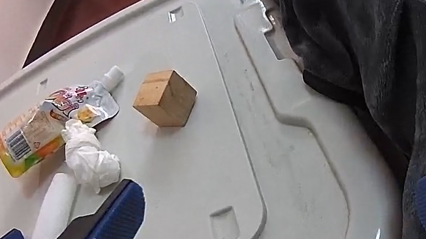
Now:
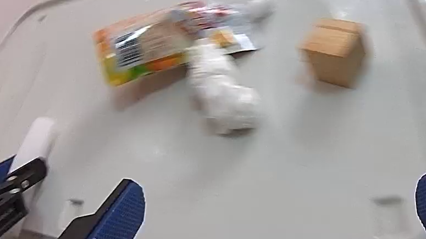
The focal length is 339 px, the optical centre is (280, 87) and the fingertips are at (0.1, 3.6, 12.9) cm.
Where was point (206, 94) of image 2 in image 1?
[73, 165]
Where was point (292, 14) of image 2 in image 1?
[137, 76]
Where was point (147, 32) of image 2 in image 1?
[28, 126]
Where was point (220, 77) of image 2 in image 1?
[82, 148]
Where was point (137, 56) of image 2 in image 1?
[26, 149]
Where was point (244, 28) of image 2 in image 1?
[103, 100]
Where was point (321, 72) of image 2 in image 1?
[157, 120]
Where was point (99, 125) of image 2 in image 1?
[18, 212]
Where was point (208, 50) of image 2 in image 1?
[75, 128]
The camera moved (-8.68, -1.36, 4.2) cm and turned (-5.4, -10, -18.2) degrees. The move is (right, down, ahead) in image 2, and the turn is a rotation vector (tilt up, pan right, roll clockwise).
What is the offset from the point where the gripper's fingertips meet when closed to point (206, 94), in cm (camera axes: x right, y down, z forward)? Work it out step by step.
Match in image 1: (73, 165)
Lens distortion: too large to triangulate
Estimated depth: about 23.2 cm
Right of the camera = (x - centre x) * depth / focal length = (206 - 280) * 23.2 / 339 = -5.1 cm
Down from the camera = (y - centre y) * depth / focal length = (94 - 87) * 23.2 / 339 = 0.5 cm
Offset = (right, down, depth) - fingertips = (-5.1, 0.5, 23.2) - (0.1, 3.6, 12.9) = (-5.2, -3.1, 10.3) cm
If I closed now, would that point be between the fingertips? no
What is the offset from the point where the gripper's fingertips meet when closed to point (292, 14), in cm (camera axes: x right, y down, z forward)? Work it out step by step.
Match in image 1: (137, 76)
Lens distortion: too large to triangulate
Estimated depth: about 31.9 cm
Right of the camera = (x - centre x) * depth / focal length = (292 - 280) * 31.9 / 339 = 1.1 cm
Down from the camera = (y - centre y) * depth / focal length = (14 - 87) * 31.9 / 339 = -6.9 cm
Offset = (right, down, depth) - fingertips = (1.1, -6.9, 31.9) - (0.1, 3.6, 12.9) = (1.0, -10.5, 19.0) cm
If I closed now, would that point be between the fingertips? no
